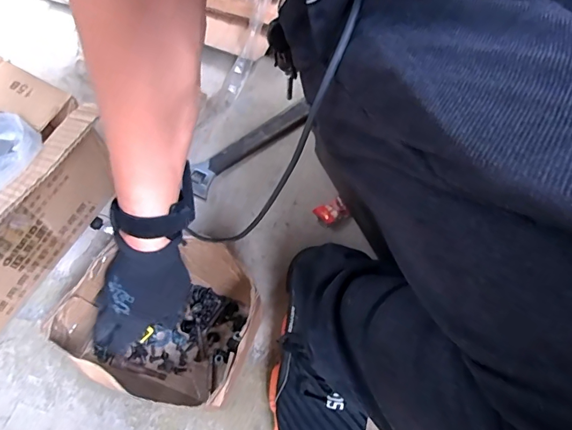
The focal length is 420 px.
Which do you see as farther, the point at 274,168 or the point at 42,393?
the point at 274,168

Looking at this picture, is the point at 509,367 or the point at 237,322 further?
the point at 237,322

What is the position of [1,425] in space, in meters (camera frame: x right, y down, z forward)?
(-0.320, 0.236, 0.472)

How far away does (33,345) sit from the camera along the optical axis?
51.0cm

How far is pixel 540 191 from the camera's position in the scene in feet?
0.462

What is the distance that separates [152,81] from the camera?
0.983 ft

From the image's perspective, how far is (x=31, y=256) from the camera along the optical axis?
48.6 cm

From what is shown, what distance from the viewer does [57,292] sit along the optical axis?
542 millimetres

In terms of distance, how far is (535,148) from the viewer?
150 millimetres

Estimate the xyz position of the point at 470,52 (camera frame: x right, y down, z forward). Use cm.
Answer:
(8.6, -7.6, 19.6)

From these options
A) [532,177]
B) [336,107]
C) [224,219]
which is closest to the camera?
[532,177]

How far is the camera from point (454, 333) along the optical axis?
0.191 meters

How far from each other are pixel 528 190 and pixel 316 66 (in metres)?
0.187

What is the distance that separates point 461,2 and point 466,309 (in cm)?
15.2

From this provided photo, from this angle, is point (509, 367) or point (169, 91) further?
point (169, 91)

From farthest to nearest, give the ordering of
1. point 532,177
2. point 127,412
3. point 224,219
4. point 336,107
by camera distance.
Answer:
point 224,219
point 127,412
point 336,107
point 532,177

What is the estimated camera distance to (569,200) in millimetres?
136

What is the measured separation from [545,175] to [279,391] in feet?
1.269

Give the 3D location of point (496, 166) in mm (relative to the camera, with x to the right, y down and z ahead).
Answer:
(75, -17, 150)

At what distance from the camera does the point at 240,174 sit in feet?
2.045

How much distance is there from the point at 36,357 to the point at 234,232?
0.283 m

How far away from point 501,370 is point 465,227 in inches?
2.25
